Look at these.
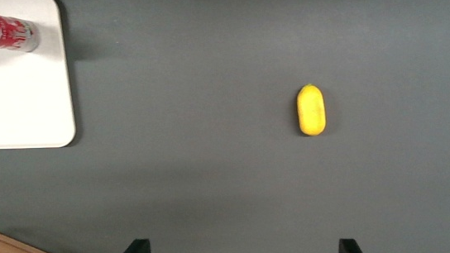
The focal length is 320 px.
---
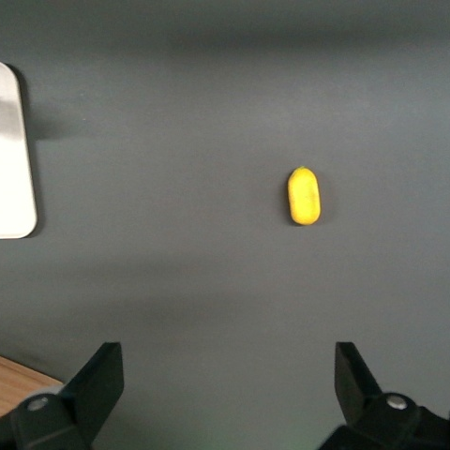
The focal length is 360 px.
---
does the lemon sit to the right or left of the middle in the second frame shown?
Right
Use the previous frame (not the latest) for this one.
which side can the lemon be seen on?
Right
